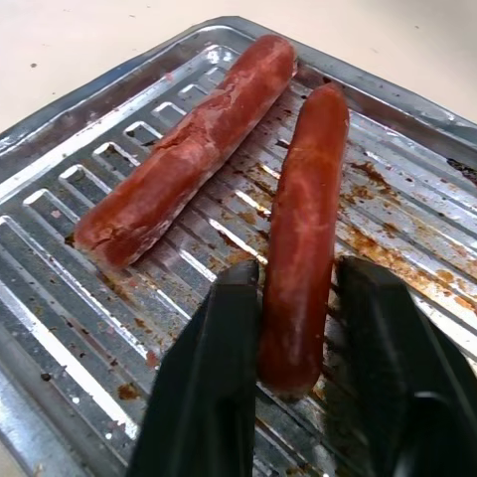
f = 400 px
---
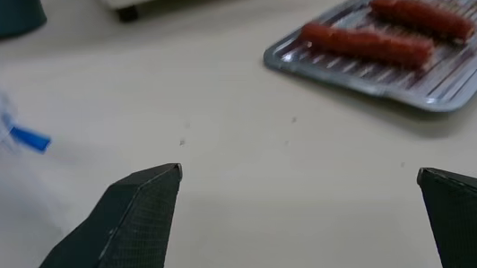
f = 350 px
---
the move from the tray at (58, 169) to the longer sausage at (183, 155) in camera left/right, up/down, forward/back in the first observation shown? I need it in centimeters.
4.4 centimetres to the right; 0.1 centimetres up; 1.8 centimetres back
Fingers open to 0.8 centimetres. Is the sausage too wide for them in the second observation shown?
yes
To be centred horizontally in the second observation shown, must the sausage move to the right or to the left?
left
